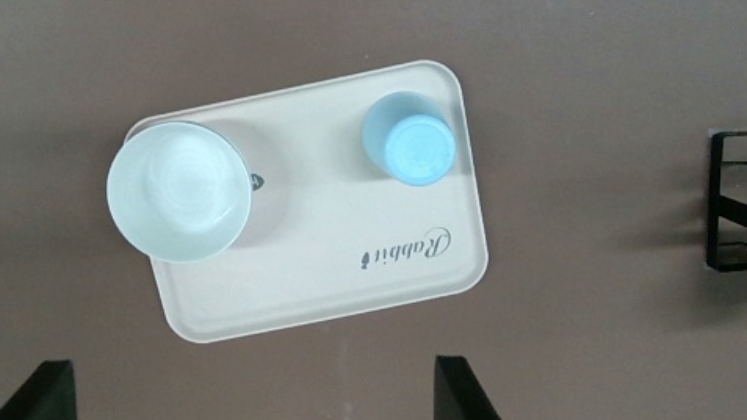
Question: If the light blue cup near (407,137) and the white bowl-like cup near (177,181) traded places in a tray, with the white bowl-like cup near (177,181) moving to where the light blue cup near (407,137) is, which way in the image would the white bowl-like cup near (177,181) move, left or right?
Answer: right

Question: Is a rightward move in the image the correct choice for getting from the white bowl-like cup near (177,181) to the light blue cup near (407,137)?
Answer: yes

